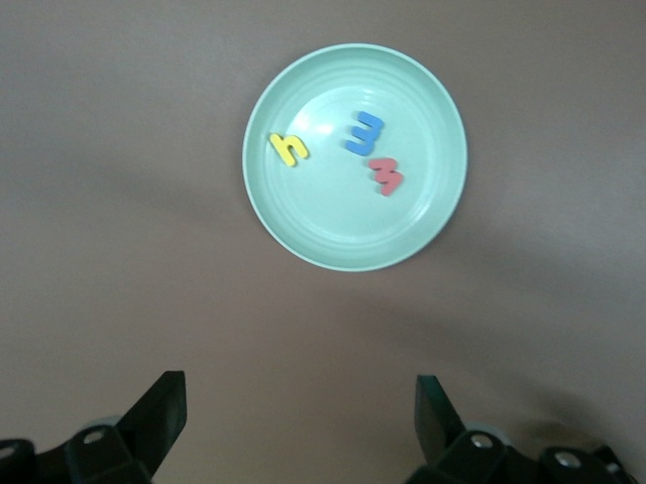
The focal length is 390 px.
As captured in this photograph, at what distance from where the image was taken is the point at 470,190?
0.371m

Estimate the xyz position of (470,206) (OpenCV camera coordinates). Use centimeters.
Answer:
(13.9, -3.8, 37.4)

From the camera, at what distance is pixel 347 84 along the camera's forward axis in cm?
35.2

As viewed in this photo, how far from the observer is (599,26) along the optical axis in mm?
332

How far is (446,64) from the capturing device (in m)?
0.348

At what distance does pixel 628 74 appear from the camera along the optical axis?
338mm

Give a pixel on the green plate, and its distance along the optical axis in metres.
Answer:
(333,216), 0.381 metres

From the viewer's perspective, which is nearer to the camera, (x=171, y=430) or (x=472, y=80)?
(x=171, y=430)

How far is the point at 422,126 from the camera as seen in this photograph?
1.161 ft

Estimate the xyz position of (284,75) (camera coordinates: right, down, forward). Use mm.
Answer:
(-36, -147, 335)

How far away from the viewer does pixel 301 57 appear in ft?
1.171

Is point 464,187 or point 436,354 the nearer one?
point 464,187

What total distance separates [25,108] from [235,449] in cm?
43.1

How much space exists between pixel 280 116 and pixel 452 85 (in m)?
0.159

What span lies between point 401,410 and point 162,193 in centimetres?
34.6

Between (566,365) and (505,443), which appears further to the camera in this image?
(566,365)

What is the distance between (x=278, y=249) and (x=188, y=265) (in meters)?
0.099

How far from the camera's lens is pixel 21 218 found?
41.4 cm
